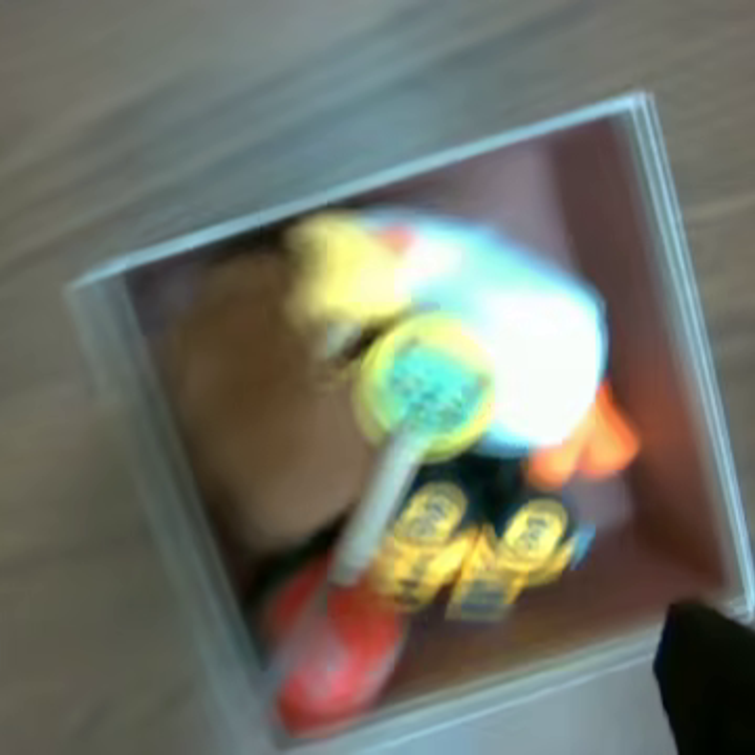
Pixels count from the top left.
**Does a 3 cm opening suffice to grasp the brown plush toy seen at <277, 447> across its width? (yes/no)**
No.

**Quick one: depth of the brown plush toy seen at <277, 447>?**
9.5 in.

